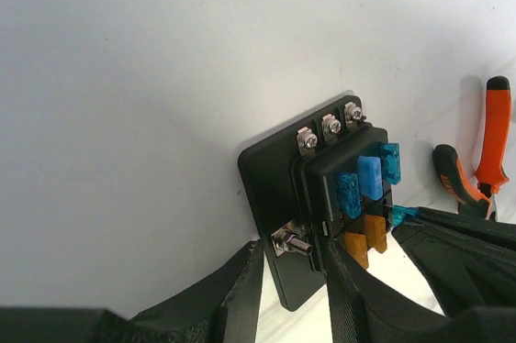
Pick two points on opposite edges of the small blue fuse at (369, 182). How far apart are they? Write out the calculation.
Actual span: about 1.8 cm
Edge pixels: (368, 157), (371, 198)
Span in pixels = sqrt((371 - 368)^2 + (198 - 157)^2) = 41 px
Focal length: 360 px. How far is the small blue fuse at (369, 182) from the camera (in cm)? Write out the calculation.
Depth = focal length * actual span / span in pixels = 360 * 1.8 / 41 = 15.8 cm
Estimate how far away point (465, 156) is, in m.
0.283
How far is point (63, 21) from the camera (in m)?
0.087
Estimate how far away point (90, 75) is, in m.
0.094
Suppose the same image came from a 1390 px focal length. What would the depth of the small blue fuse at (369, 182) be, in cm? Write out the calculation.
Depth = focal length * actual span / span in pixels = 1390 * 1.8 / 41 = 61.0 cm
